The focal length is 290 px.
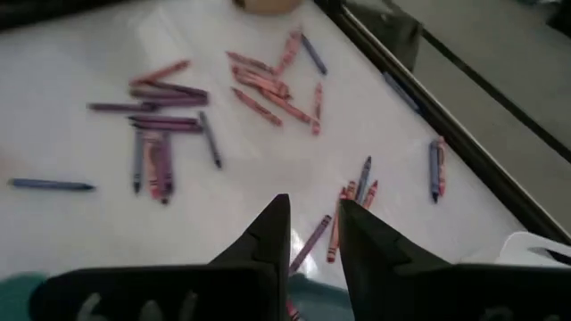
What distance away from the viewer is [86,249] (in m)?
0.310

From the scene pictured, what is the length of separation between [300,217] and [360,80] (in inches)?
9.68

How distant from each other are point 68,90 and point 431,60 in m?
1.753

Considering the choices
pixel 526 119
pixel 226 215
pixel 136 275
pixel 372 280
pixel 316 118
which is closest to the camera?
pixel 136 275

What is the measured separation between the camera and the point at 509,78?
1.616 metres

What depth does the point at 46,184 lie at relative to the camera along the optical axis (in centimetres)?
33.5

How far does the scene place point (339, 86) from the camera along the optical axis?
17.62 inches

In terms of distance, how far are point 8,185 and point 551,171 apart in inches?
72.05

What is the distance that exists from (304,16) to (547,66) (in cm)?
191.5

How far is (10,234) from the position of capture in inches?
12.12

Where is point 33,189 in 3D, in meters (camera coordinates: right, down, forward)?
(-0.297, 0.033, 0.333)

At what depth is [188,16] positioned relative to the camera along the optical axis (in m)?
0.502

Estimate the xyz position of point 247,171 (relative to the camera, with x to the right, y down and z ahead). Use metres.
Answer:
(-0.051, 0.013, 0.369)

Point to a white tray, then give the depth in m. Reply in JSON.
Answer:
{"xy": [535, 250], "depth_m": 0.279}

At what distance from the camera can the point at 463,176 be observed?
0.380 meters

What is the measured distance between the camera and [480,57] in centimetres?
169.0

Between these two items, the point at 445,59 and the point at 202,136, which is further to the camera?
the point at 445,59

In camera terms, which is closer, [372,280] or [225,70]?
[372,280]
